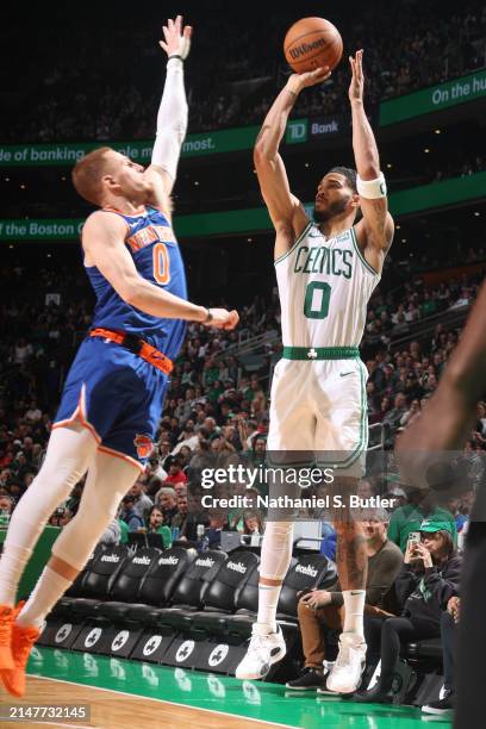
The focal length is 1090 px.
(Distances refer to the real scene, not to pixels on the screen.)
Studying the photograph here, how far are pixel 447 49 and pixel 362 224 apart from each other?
68.3 feet

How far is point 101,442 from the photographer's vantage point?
482 cm

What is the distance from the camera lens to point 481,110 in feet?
80.4

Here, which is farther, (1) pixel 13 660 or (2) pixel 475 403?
(1) pixel 13 660

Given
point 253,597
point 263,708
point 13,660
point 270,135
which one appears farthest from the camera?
point 253,597

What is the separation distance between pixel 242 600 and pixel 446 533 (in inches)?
95.3

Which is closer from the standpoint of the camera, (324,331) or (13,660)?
(13,660)

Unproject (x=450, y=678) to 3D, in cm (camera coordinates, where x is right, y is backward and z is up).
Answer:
(153, -804, -231)

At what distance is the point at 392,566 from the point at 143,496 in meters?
5.12

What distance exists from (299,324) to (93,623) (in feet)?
22.4

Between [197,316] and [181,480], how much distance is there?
7.40m

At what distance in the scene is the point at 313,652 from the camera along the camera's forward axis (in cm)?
846

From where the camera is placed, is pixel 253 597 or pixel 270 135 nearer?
pixel 270 135

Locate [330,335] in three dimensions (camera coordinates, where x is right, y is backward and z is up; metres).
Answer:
(0.47, -5.88, 0.16)

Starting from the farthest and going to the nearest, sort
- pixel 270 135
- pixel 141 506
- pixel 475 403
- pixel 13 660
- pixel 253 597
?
1. pixel 141 506
2. pixel 253 597
3. pixel 270 135
4. pixel 13 660
5. pixel 475 403

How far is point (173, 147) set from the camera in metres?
5.57

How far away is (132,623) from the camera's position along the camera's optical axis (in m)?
11.3

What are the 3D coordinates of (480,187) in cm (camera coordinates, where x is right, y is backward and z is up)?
(524, -2406, 390)

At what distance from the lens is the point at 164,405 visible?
1867 centimetres

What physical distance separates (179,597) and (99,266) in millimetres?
6367

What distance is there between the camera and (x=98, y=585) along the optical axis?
11.4m

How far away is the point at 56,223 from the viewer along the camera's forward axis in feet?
90.6

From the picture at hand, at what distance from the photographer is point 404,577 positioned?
8.74m
